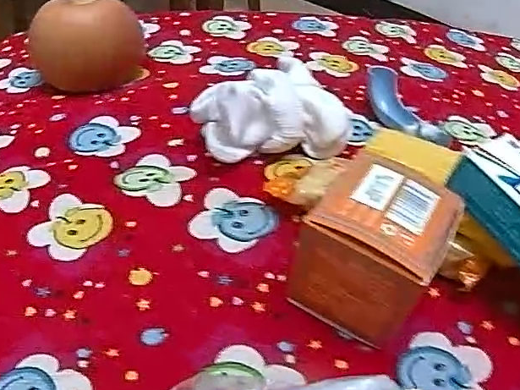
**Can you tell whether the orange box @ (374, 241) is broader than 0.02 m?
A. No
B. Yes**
B

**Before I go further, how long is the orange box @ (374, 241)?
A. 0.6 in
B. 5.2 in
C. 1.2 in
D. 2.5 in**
D

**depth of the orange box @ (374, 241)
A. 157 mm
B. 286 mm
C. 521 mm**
A

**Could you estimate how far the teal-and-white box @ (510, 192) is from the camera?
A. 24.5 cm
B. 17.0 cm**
B

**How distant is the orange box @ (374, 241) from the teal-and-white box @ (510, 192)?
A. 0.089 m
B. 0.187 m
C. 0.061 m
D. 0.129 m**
C

